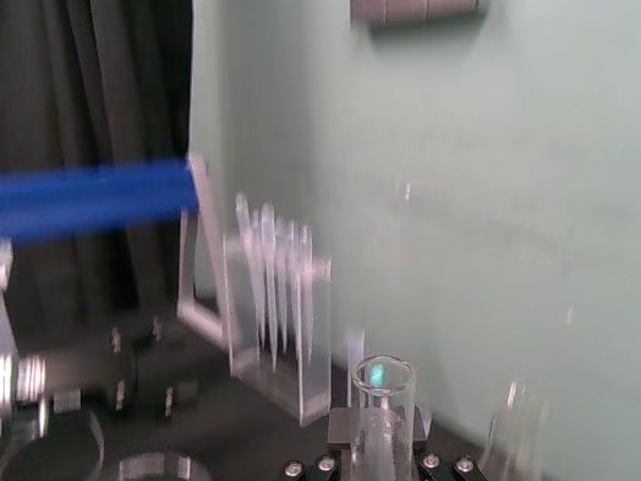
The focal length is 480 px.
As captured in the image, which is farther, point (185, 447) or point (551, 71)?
point (551, 71)

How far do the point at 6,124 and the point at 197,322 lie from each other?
71.5 cm

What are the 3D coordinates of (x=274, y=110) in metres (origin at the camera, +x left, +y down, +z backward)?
(0.109, -0.312, -1.174)

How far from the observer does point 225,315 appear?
73.1 centimetres

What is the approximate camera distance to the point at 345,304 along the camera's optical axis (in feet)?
3.654

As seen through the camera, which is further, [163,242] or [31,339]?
[163,242]

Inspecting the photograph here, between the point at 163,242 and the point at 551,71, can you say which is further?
the point at 163,242

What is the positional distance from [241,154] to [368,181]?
495mm

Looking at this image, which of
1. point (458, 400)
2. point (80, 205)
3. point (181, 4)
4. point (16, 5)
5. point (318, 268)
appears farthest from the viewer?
point (181, 4)

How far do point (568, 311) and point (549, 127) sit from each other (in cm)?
27.1

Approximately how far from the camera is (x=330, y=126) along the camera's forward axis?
102.8 cm

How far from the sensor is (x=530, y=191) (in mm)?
705

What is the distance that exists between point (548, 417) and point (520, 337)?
0.139m

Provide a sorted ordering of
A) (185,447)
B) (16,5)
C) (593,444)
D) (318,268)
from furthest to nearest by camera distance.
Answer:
(16,5)
(593,444)
(318,268)
(185,447)

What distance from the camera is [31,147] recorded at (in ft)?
3.540

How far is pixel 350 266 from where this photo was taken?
107.3cm

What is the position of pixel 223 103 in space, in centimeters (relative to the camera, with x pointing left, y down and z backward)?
(26.7, -37.9, -135.4)

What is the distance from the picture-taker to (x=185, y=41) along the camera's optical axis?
1.163 meters

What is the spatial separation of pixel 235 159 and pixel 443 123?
2.372ft

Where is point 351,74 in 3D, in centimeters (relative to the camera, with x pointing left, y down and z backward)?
(-6.2, -32.5, -94.6)

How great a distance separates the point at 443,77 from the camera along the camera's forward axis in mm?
784

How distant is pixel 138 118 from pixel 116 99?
48 millimetres

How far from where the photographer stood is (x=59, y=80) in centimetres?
100.5
